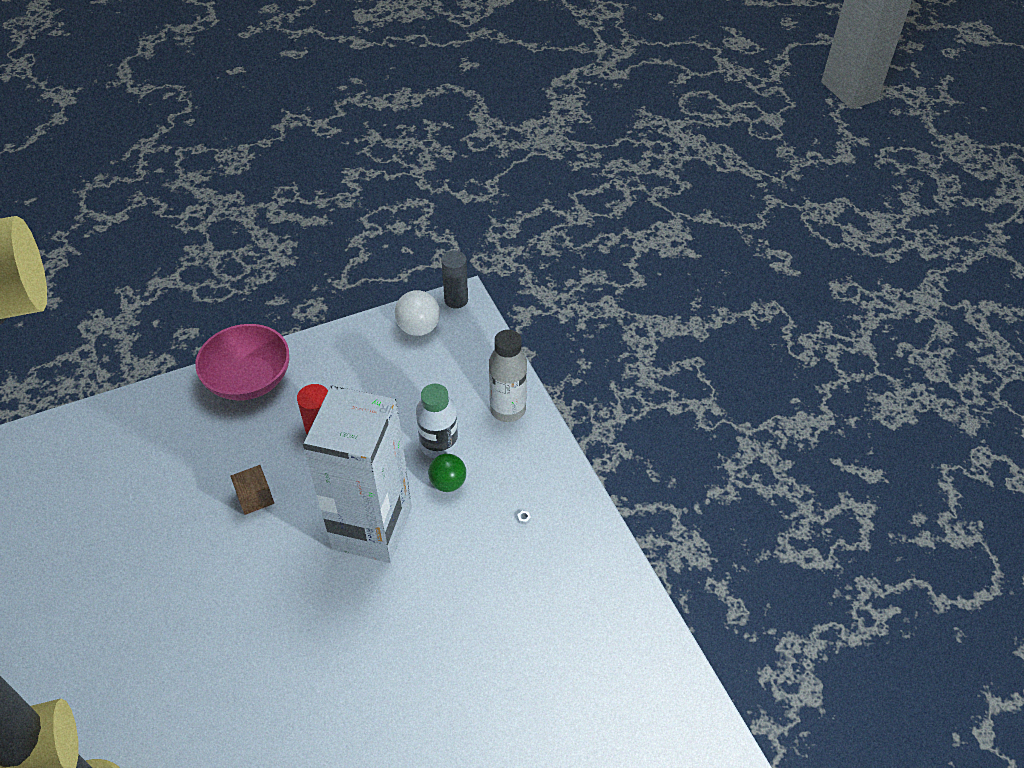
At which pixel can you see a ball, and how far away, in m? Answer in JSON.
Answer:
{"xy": [447, 472], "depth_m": 1.085}

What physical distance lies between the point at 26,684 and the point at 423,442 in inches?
18.33

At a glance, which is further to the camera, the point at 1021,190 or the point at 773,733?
the point at 1021,190

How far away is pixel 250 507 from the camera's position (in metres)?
1.089

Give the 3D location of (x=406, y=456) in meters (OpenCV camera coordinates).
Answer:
(-0.122, 0.083, 1.146)

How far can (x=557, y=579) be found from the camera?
104.8cm

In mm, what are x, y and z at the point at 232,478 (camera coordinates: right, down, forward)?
(-305, 103, 1085)

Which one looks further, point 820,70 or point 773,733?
point 820,70

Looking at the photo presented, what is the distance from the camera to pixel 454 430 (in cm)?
112.1

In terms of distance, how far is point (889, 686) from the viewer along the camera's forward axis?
1.841 m

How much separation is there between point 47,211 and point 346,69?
98.1cm

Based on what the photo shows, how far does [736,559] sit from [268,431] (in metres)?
1.157

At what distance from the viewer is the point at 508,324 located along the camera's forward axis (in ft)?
7.890

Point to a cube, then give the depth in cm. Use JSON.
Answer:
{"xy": [252, 489], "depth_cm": 107.7}

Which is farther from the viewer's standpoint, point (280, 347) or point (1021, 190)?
point (1021, 190)

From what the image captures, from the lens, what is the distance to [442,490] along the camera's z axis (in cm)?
109.7

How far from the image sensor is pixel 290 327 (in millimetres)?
2397

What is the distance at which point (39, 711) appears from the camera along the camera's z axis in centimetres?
75.7

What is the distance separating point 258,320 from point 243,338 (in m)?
1.218
